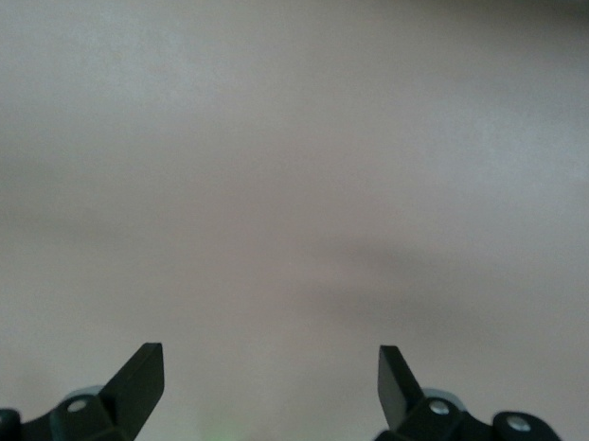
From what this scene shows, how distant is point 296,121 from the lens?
21.58 inches

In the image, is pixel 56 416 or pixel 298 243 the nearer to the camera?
pixel 56 416

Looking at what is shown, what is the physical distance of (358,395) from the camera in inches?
25.63

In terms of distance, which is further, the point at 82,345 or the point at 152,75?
the point at 82,345

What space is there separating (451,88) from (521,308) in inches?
15.48

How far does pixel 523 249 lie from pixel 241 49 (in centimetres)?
54.8

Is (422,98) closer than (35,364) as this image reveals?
Yes

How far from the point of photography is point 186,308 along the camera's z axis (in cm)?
60.7

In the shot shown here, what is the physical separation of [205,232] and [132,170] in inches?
5.68

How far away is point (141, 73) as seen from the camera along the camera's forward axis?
528mm

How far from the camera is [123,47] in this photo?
0.520m

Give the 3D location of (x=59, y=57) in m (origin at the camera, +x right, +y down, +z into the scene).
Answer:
(-0.335, -0.233, 0.520)

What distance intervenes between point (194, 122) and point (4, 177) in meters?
0.301

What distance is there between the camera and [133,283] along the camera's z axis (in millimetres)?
595

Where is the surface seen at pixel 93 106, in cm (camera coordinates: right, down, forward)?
(-29.5, -16.7, 53.5)

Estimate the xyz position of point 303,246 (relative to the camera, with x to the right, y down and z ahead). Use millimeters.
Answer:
(14, 42, 589)

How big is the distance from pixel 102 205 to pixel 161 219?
91 mm

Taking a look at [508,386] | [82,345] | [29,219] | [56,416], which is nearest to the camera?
[56,416]

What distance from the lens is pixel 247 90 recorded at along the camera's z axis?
53.7 centimetres

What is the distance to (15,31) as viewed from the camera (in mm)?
512

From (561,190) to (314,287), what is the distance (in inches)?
16.84

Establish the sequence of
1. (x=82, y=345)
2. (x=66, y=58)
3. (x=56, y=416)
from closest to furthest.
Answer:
(x=56, y=416) < (x=66, y=58) < (x=82, y=345)

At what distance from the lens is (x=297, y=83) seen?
53.7 centimetres
